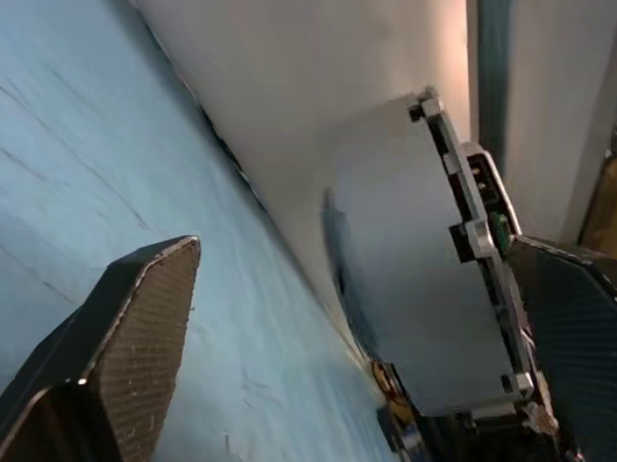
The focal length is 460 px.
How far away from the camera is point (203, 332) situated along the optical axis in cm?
24.9

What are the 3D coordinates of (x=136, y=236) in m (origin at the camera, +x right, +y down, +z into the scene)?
(-0.084, 0.003, 0.224)

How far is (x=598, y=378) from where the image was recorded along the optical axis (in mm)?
72

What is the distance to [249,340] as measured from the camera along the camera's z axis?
0.323m

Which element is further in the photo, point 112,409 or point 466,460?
point 466,460

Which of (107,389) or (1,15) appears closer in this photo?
(107,389)

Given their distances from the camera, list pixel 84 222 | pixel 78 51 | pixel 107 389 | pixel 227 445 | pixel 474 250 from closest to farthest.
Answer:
pixel 107 389 < pixel 474 250 < pixel 84 222 < pixel 227 445 < pixel 78 51

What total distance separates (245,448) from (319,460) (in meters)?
0.145

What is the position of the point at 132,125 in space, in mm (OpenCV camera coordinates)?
(-111, -67, 286)

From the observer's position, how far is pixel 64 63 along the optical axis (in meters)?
0.228

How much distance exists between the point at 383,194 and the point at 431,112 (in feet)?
0.078

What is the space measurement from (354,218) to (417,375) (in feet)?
0.140

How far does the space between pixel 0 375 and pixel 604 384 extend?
0.130 m

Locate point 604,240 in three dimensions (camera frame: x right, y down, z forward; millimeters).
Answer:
(520, 17, 787)

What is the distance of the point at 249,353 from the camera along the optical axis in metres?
0.312

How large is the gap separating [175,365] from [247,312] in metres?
0.261

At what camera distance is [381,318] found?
0.107 m

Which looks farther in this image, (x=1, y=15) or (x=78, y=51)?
(x=78, y=51)

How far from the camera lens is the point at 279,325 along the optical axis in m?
0.431

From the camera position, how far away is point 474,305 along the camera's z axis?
10.2 cm

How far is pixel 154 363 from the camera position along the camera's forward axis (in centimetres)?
7.8

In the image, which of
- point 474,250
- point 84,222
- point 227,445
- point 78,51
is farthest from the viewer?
point 78,51
